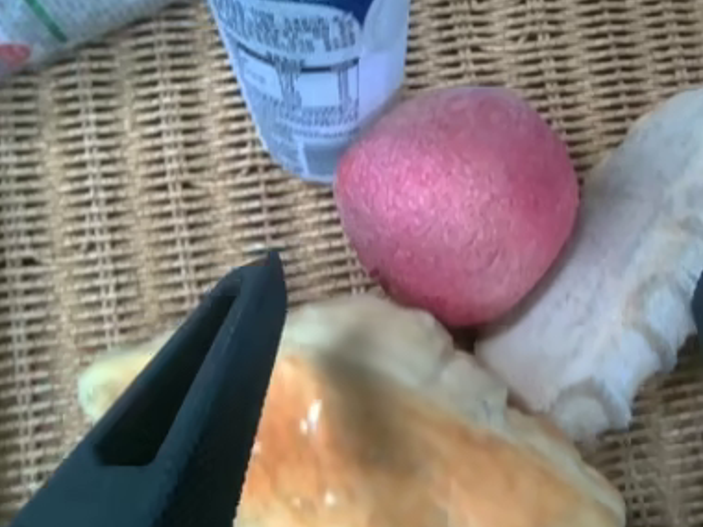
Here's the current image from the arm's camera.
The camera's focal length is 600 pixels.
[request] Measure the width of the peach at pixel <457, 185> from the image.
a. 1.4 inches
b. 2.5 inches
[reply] b
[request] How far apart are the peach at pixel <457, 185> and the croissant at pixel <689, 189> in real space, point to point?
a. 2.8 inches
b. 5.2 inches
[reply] a
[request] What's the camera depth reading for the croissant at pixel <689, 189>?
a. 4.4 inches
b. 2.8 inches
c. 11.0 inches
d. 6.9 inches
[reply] d
